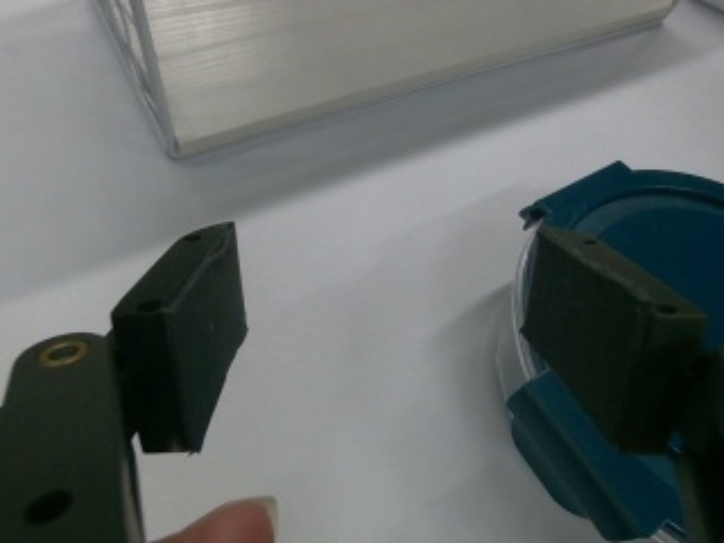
[request] Does the spot at (x=351, y=288) sit beyond the 130 millimeters mark from the camera?
[reply] yes
[request] Give the depth of the spot at (x=304, y=84) relative to the camera. Use a full sentence.
[reply] In camera coordinates, the spot at (x=304, y=84) has a depth of 276 millimeters.
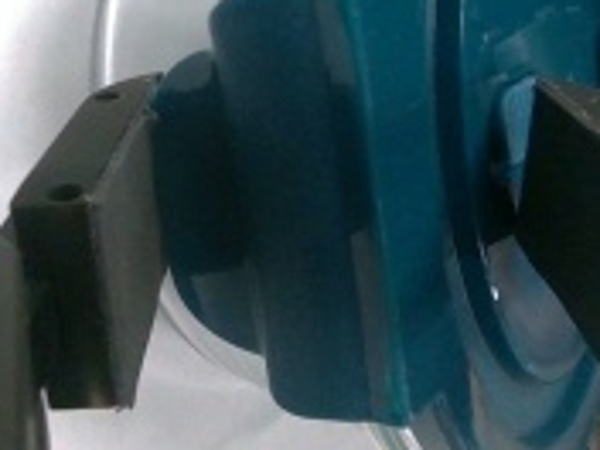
[request] Does the spot at (x=547, y=352) sit beyond the 300 millimeters mark from the camera?
[reply] no
[request] Give the depth of the spot at (x=131, y=233) relative to the camera. Use a full sentence.
[reply] In camera coordinates, the spot at (x=131, y=233) has a depth of 88 millimeters.
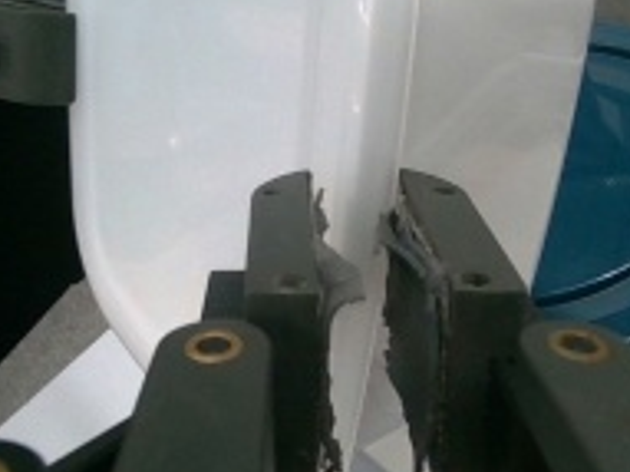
[request] Does the spot at (x=430, y=113) sit beyond the 77 millimeters mark from the camera?
[reply] yes
[request] Give the depth of the spot at (x=87, y=67) relative to the camera. Use a full sentence.
[reply] In camera coordinates, the spot at (x=87, y=67) has a depth of 203 millimeters.
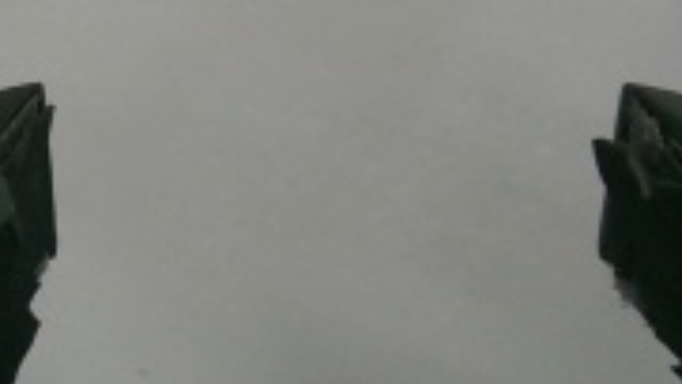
[request] Does the spot at (x=310, y=374) sit beyond the 380 millimeters mark from the camera?
[reply] no
[request] Give the depth of the spot at (x=341, y=167) relative to the camera. Use a full sentence.
[reply] In camera coordinates, the spot at (x=341, y=167) has a depth of 188 millimeters.
